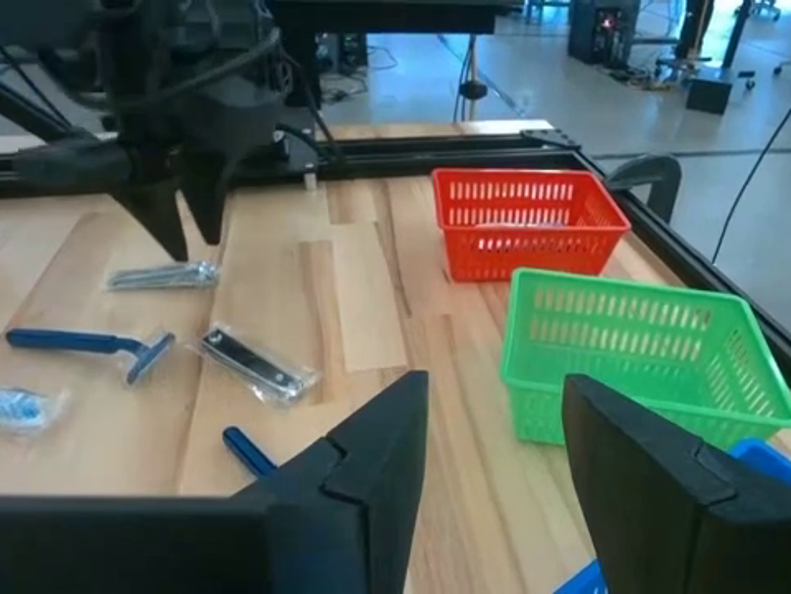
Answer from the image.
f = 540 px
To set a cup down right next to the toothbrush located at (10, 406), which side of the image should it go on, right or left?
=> Left.
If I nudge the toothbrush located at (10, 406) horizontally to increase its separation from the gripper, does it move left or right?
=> Left.
